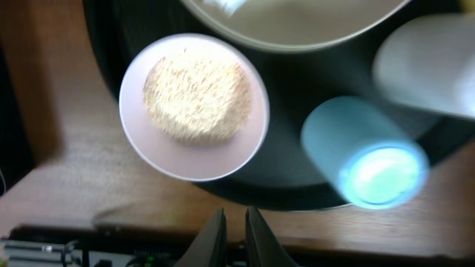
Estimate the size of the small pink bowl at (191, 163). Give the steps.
True size ~ 12.9 cm
Opposite edges: (125, 73), (262, 141)
Apparent size = sqrt((262 - 125)**2 + (141 - 73)**2) = 153 px
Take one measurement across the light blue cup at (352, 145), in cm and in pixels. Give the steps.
True size ~ 10.5 cm
Opposite edges: (314, 109), (409, 199)
Apparent size = sqrt((409 - 314)**2 + (199 - 109)**2) = 131 px
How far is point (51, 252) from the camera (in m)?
0.30
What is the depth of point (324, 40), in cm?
17.1
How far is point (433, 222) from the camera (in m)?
0.27
